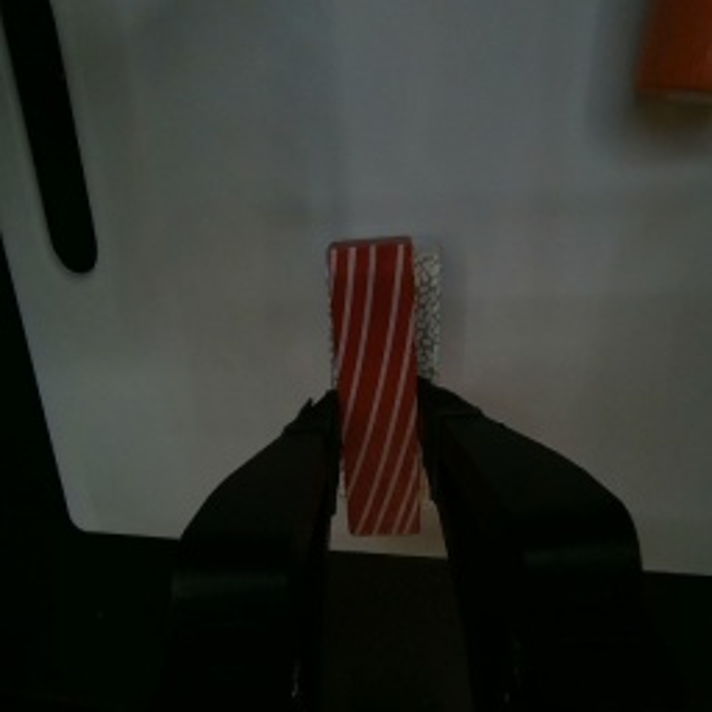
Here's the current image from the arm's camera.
checking depth order, pixel [663, 212] or pixel [129, 424] nearer the camera?
A: pixel [663, 212] B: pixel [129, 424]
-> A: pixel [663, 212]
Give me the range from the camera to pixel [474, 218].
A: 15 centimeters B: 70 centimeters C: 154 centimeters D: 32 centimeters
-> A: 15 centimeters
For this image, determine the depth of pixel [137, 376].
A: 12 centimeters B: 19 centimeters
-> B: 19 centimeters
Pixel [137, 390] is how far from the camera?
A: 38 centimeters B: 19 centimeters C: 10 centimeters
-> B: 19 centimeters
If I'm looking through this camera, how far away is pixel [654, 513]?
A: 24 centimeters B: 11 centimeters C: 7 centimeters D: 16 centimeters
-> D: 16 centimeters
Depth to pixel [129, 393], please.
A: 12 centimeters B: 19 centimeters
-> B: 19 centimeters
How far is pixel [474, 218] to pixel [129, 393]?
A: 15 centimeters B: 8 centimeters
-> A: 15 centimeters
